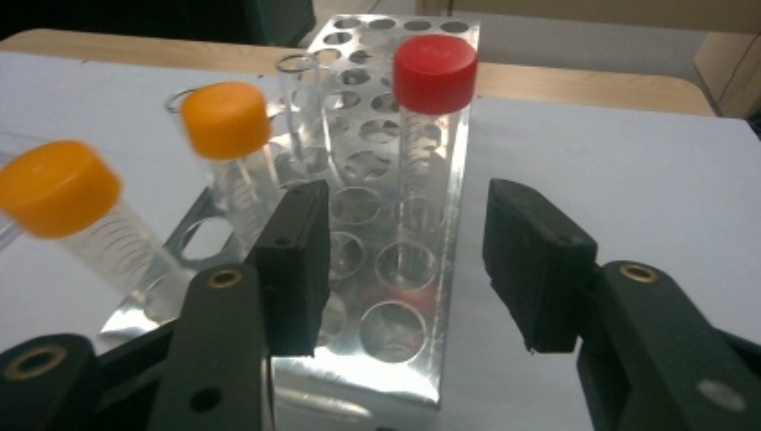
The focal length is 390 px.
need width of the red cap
0.020 metres

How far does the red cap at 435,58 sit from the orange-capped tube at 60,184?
0.087 metres

